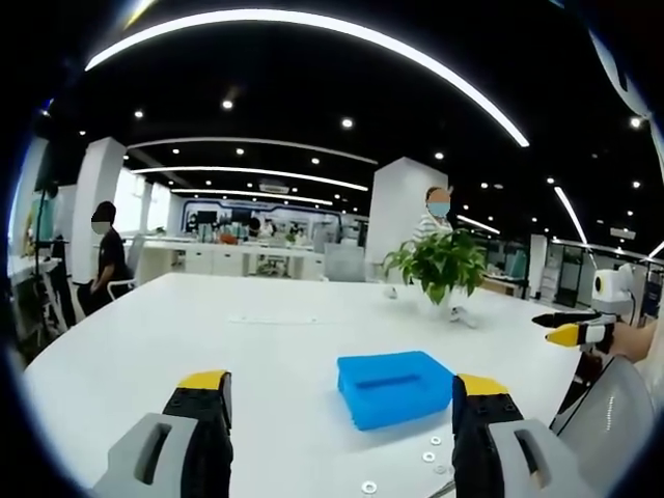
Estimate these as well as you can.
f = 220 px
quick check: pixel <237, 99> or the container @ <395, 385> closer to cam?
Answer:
the container @ <395, 385>
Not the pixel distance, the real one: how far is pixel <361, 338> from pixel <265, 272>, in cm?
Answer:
approximately 431.9 cm
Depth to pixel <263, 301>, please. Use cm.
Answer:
approximately 71.7 cm
